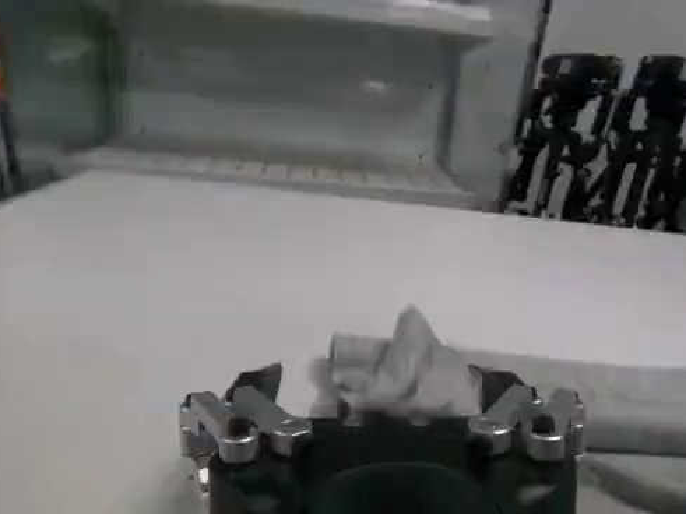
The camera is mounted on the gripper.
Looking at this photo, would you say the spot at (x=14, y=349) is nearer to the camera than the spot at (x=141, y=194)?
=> yes
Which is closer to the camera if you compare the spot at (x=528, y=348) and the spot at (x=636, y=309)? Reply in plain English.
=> Going with the spot at (x=528, y=348).
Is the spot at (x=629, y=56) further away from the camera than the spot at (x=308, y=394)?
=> yes
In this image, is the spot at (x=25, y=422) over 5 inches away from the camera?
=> yes
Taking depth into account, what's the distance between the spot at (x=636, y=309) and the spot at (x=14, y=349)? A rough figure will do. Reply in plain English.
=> Looks like 19 inches.
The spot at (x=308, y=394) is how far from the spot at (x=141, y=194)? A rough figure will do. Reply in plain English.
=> That's roughly 17 inches.
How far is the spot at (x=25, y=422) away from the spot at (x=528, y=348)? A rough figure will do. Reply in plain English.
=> About 12 inches, straight-line.
